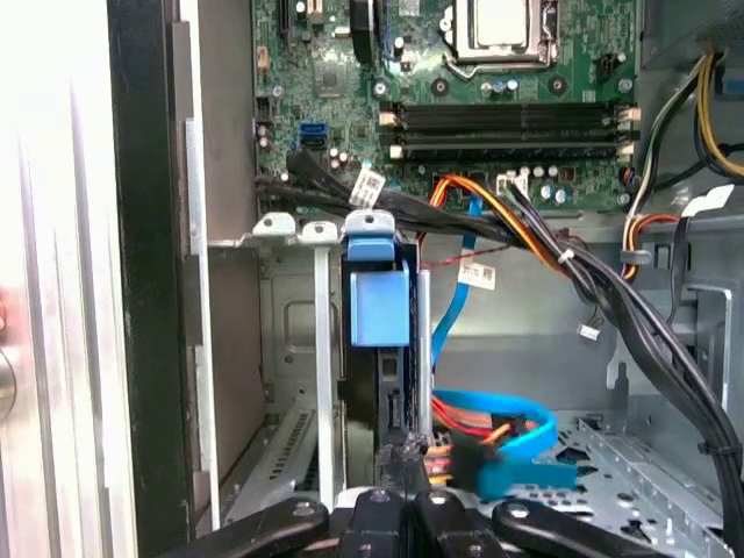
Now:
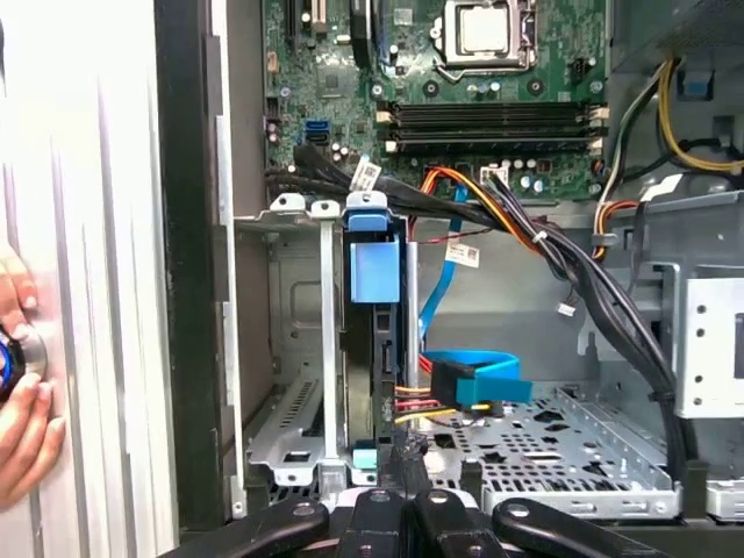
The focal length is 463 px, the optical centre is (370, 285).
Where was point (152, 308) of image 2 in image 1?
hidden
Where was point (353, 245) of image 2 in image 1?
[354, 276]
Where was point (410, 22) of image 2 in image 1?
[417, 13]
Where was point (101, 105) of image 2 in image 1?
[74, 105]
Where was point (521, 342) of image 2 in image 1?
[539, 367]
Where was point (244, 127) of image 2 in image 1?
[231, 130]
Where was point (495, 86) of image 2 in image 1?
[513, 84]
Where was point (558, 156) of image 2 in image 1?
[582, 163]
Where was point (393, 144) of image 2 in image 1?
[398, 150]
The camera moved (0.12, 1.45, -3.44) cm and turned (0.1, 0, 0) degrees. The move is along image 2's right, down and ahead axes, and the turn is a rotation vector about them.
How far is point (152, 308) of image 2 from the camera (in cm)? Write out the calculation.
Same point in image 1: hidden, so can't triangulate
Depth ≈ 36.6 cm
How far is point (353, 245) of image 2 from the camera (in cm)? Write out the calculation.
Same point in image 1: (354, 276)
Lens distortion: small
Corrected for the turn = (354, 276) rotated by (-0.1, 0, 0) degrees = (354, 277)
Shift in y = 277 − 245 = 32 px
Pixels from centre = 277 − 285 = -8 px
Depth = (focal length × move down − pixels from centre × move ahead) / shift = (463 × 1.45 − (-8) × (-3.44)) / 32 = (671.35 − 27.52) / 32 = 643.83 / 32 = 20.1 cm
